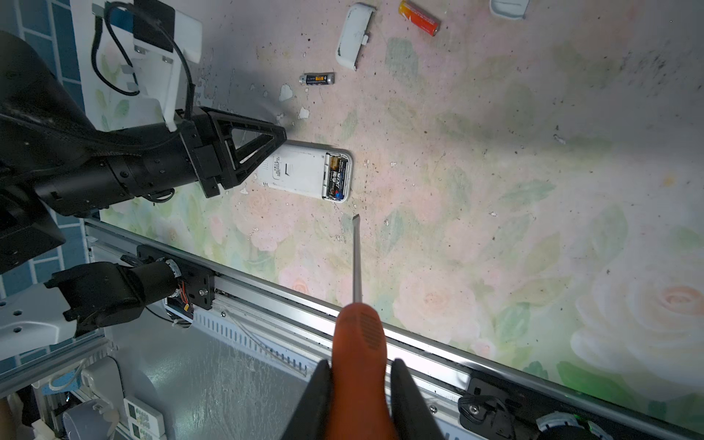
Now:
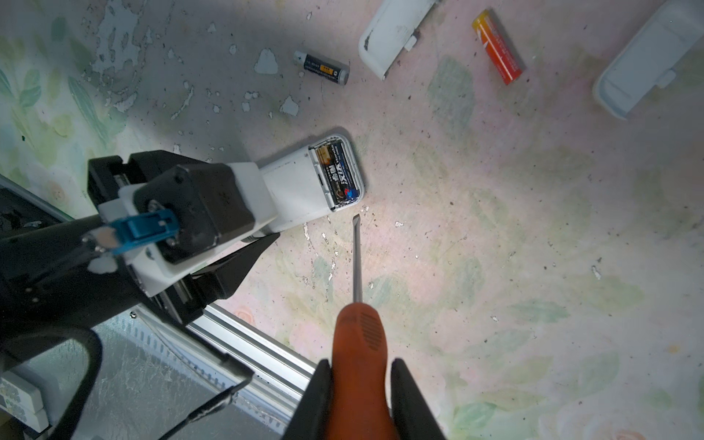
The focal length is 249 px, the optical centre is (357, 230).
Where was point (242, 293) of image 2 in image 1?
[295, 267]
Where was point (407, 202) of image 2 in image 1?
[394, 145]
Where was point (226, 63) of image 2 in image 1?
[262, 104]
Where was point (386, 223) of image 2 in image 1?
[384, 167]
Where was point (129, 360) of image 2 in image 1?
[223, 361]
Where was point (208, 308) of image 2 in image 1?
[272, 290]
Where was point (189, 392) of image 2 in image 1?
[269, 378]
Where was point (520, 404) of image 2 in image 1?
[551, 293]
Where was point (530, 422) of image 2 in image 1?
[570, 312]
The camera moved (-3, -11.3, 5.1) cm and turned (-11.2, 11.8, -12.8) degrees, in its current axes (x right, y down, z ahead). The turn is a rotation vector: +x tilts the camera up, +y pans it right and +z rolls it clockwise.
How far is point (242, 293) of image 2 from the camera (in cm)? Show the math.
In image 1: (295, 267)
Lens distortion: small
With the camera's turn undone = (295, 267) rotated by (11.2, -11.8, 12.8) degrees = (236, 197)
Disparity in y = 197 - 293 = -96 px
Pixels from centre = 197 - 230 = -33 px
Depth = (focal length · move down - pixels from centre · move ahead) / disparity = (249 · (-11.3) - (-33) · 5.1) / (-96) = (-2813.7 - (-168.3)) / (-96) = -2645.4 / (-96) = 27.6 cm
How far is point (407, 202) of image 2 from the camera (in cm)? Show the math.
In image 1: (394, 145)
Lens distortion: small
With the camera's turn undone = (394, 145) rotated by (11.2, -11.8, 12.8) degrees = (369, 94)
Disparity in y = 94 - 202 = -108 px
Pixels from centre = 94 - 230 = -136 px
Depth = (focal length · move down - pixels from centre · move ahead) / disparity = (249 · (-11.3) - (-136) · 5.1) / (-108) = (-2813.7 - (-693.6)) / (-108) = -2120.1 / (-108) = 19.6 cm
